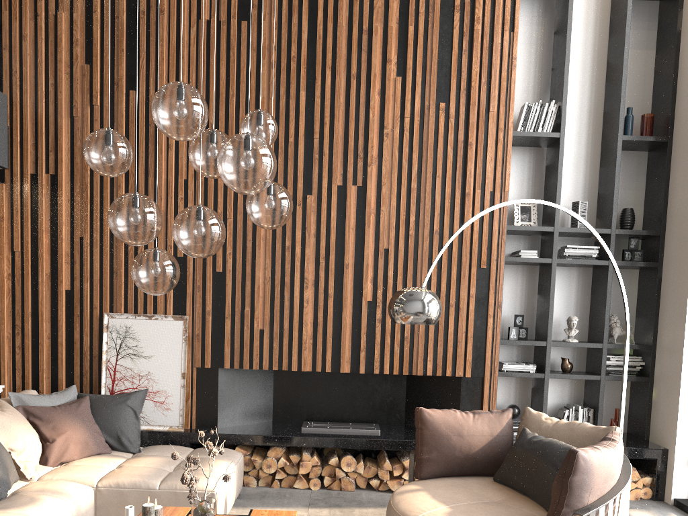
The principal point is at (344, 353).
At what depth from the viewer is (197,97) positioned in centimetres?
229

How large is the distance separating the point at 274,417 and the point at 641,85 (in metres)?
4.63

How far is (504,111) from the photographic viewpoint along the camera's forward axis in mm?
5003

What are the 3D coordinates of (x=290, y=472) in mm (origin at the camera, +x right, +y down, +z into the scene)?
(-463, 1031, 5099)

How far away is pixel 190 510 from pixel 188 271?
2.35 meters

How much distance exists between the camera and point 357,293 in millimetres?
5120

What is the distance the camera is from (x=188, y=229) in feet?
8.47

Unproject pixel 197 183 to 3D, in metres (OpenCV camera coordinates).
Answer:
(-1.26, -1.46, 5.03)

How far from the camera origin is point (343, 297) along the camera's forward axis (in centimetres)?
509

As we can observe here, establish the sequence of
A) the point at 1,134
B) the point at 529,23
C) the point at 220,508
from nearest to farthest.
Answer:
1. the point at 220,508
2. the point at 1,134
3. the point at 529,23

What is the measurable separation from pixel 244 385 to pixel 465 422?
7.13 feet

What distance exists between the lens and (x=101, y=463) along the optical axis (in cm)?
425

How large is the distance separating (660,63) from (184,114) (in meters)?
4.96

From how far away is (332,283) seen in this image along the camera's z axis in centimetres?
508

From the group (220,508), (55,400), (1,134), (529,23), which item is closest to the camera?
(220,508)

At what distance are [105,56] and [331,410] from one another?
364 cm

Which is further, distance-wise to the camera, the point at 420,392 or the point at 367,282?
the point at 420,392

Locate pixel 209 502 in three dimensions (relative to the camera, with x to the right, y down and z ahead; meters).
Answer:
(-0.66, 0.73, 2.88)

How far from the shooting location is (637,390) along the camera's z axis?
5.55m

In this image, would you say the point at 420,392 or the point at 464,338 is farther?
the point at 420,392

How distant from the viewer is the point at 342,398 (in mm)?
5644

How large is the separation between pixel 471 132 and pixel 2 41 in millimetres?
4020
